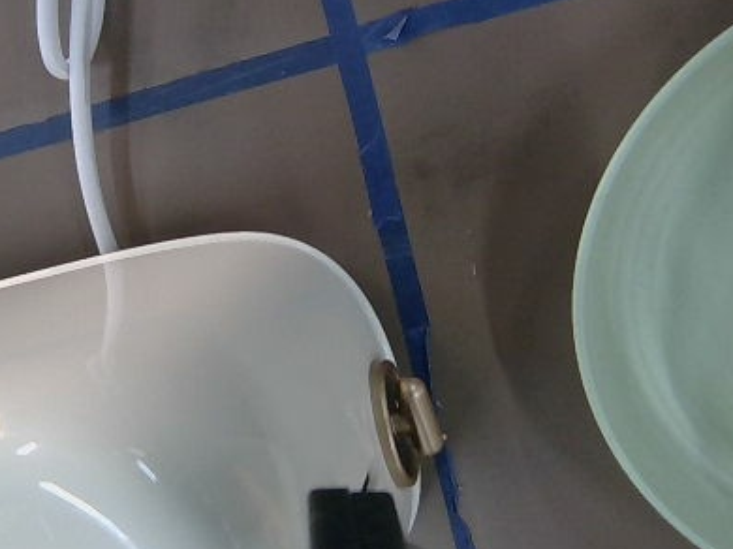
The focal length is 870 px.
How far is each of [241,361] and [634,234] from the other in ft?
0.454

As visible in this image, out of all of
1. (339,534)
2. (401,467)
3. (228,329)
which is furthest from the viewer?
(401,467)

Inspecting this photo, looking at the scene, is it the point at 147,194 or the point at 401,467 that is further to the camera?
the point at 147,194

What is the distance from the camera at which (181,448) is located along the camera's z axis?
17.2 centimetres

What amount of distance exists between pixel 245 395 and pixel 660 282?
0.153 meters

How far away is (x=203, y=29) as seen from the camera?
296mm

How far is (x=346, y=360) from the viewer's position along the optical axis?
0.258m

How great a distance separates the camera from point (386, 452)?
25.7cm

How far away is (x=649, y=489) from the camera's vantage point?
28.5 cm

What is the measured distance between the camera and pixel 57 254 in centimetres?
32.7

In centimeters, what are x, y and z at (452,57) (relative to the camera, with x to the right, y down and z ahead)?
(2.8, -7.2, 28.7)

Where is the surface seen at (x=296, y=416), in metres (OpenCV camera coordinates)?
(-0.017, 0.034, 0.213)

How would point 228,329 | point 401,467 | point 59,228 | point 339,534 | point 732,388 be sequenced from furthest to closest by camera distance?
point 59,228, point 732,388, point 401,467, point 228,329, point 339,534

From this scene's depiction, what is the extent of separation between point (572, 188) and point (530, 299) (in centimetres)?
4.0

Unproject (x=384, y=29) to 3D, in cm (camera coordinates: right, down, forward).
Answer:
(0.6, -8.2, 28.7)

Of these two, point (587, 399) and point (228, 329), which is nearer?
point (228, 329)

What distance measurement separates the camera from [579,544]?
32.4 cm

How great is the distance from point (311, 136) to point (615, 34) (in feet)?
0.341

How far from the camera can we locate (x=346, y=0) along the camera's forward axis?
0.941 feet

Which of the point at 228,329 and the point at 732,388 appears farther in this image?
the point at 732,388

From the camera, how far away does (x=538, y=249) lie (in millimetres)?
299

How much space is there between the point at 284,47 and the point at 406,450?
0.139 m

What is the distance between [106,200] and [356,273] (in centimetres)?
9.8
